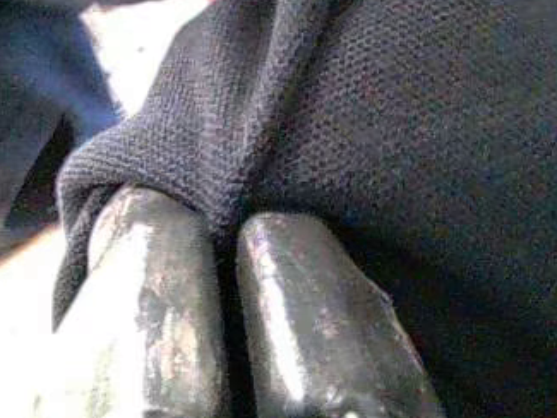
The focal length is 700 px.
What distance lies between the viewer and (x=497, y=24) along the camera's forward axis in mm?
82

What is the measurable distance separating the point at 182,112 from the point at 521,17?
0.145 ft

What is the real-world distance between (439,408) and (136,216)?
0.038 meters

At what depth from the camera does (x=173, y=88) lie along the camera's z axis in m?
0.096

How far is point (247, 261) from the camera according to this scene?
0.074 metres

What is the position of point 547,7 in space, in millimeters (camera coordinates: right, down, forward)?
(34, -26, 88)

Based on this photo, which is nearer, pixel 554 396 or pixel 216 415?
pixel 216 415

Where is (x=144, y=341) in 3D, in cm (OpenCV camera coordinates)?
(-1.2, 1.2, 6.1)

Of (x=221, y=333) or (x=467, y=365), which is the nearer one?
(x=221, y=333)

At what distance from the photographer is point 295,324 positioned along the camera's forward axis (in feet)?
0.211

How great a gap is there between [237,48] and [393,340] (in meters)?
0.045

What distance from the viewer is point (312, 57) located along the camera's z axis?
82 mm

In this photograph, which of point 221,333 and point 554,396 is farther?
point 554,396

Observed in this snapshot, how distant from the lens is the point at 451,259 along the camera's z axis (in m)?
0.082

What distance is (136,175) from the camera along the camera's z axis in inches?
3.45

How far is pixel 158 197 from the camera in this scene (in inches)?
3.33

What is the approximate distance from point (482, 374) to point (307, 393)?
0.132 ft

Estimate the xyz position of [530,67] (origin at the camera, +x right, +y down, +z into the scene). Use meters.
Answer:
(0.030, -0.017, 0.082)

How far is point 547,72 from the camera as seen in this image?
0.271ft

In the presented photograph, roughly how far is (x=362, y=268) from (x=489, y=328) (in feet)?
0.057

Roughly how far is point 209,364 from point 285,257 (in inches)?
0.55
